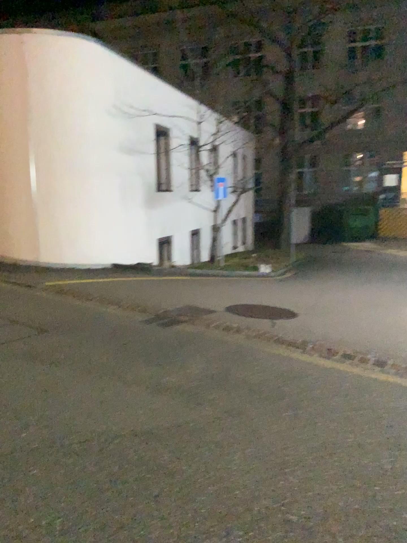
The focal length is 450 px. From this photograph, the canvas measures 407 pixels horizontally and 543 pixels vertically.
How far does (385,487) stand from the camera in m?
2.45

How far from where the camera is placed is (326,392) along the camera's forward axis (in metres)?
3.61

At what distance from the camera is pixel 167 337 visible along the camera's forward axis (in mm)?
4875

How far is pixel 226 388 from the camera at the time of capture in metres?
3.65

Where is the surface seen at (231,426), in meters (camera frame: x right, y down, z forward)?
(0.19, 1.08, 3.03)

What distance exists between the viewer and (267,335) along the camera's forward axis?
197 inches

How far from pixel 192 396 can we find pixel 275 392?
2.19 ft

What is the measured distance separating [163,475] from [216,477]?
0.95 ft

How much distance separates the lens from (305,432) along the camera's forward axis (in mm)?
2971

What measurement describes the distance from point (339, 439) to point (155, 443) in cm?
118

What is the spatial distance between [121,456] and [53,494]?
0.45 meters

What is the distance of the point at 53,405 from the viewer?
10.6ft

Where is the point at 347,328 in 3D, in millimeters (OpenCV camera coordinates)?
(1595, 695, 4969)

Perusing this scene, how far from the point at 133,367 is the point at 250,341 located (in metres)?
1.38

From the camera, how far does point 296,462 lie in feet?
8.63

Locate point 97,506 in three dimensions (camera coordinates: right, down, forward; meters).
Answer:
(-0.51, 1.18, 2.21)

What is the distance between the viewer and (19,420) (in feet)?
9.91
